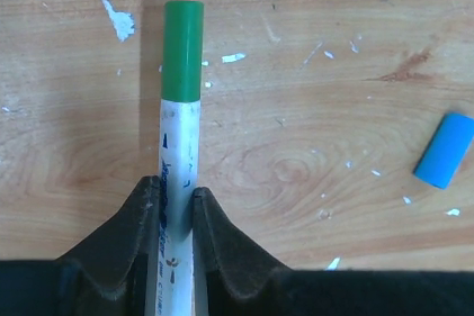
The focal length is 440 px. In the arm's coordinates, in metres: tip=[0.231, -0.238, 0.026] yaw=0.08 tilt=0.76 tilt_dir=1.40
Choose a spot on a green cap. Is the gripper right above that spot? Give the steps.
Green cap: at (184, 15)
Where the gripper would land: (177, 194)
Offset right in the image ≈ 0.000 m
Offset up in the image ≈ 0.058 m
Image right, in the arm's axes = (cos(yaw), sin(yaw)) = (cos(0.08), sin(0.08)) = (0.997, 0.080)
Image up, in the arm's axes = (-sin(yaw), cos(yaw)) = (-0.080, 0.997)
Move = offset right × image right + offset up × image up = 0.000 × (0.997, 0.080) + 0.058 × (-0.080, 0.997) = (-0.005, 0.058) m
Target = tip + move = (0.231, -0.238) + (-0.005, 0.058) = (0.226, -0.180) m
Distance to move = √((-0.005)² + 0.058²) = 0.058 m
Lined up (within 0.02 m)? 0.058 ≥ 0.02, so no
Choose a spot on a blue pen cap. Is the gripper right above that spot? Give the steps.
Blue pen cap: at (454, 136)
Where the gripper would land: (177, 194)
Offset right in the image ≈ 0.116 m
Offset up in the image ≈ 0.018 m
Image right, in the arm's axes = (cos(yaw), sin(yaw)) = (cos(0.08), sin(0.08)) = (0.997, 0.080)
Image up, in the arm's axes = (-sin(yaw), cos(yaw)) = (-0.080, 0.997)
Move = offset right × image right + offset up × image up = 0.116 × (0.997, 0.080) + 0.018 × (-0.080, 0.997) = (0.114, 0.027) m
Target = tip + move = (0.231, -0.238) + (0.114, 0.027) = (0.345, -0.211) m
Distance to move = √(0.114² + 0.027²) = 0.117 m
Lined up (within 0.02 m)? 0.117 ≥ 0.02, so no
